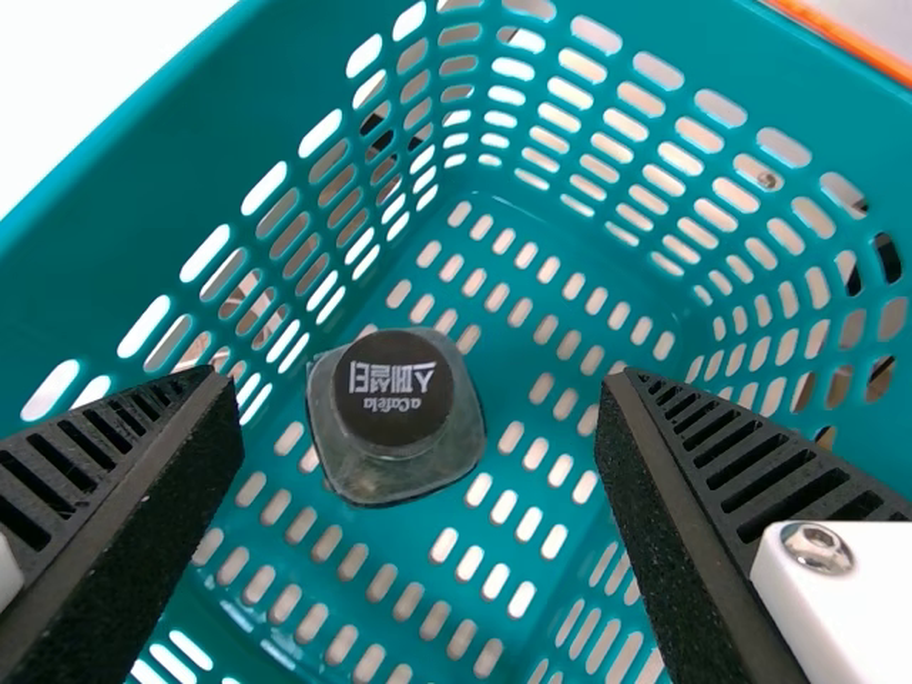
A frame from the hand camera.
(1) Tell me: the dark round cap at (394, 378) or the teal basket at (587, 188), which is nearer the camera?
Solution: the dark round cap
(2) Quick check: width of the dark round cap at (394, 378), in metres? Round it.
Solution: 0.04 m
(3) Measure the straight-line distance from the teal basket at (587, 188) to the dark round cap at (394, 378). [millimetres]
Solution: 227 mm
